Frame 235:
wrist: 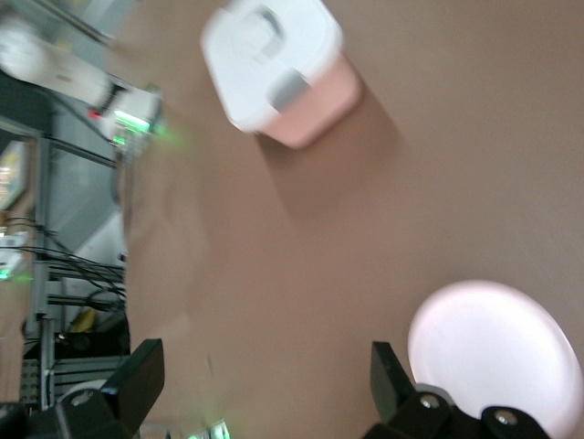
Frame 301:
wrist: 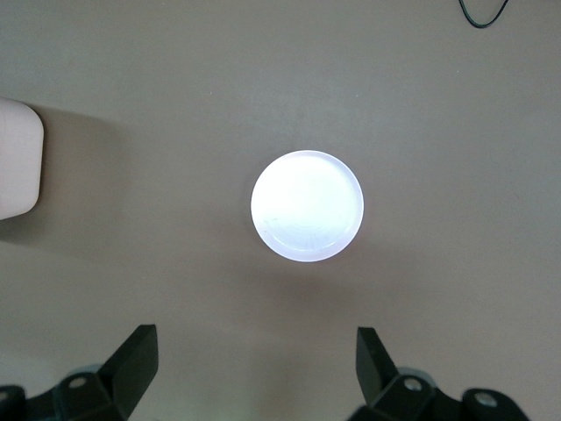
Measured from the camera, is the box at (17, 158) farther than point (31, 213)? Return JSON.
{"result": false}
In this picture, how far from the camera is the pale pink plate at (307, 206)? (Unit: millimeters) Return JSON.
{"result_mm": 576}
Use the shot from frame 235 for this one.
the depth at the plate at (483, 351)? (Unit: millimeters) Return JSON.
{"result_mm": 450}
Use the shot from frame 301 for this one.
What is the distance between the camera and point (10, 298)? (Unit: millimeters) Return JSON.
{"result_mm": 652}
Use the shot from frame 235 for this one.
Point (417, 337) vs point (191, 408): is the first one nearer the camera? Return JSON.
{"result": true}
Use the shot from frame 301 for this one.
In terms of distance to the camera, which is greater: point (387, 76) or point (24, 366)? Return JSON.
{"result": "point (24, 366)"}
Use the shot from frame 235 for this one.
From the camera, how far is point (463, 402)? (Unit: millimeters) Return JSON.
{"result_mm": 449}
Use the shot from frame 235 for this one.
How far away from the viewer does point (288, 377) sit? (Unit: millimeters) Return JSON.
{"result_mm": 610}
